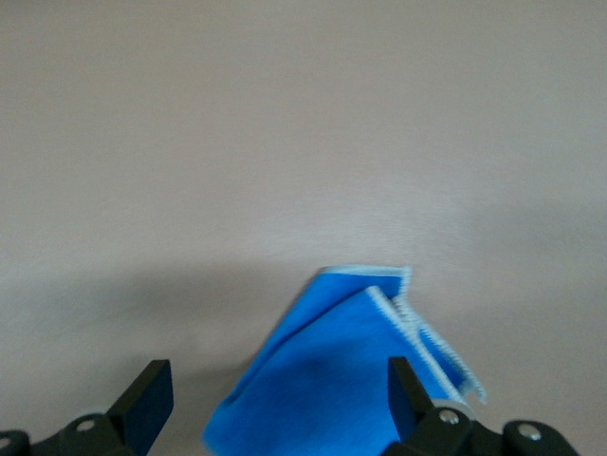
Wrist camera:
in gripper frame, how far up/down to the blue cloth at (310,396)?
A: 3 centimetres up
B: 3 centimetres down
B
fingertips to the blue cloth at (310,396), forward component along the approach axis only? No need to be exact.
3 centimetres
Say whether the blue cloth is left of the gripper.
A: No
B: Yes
A
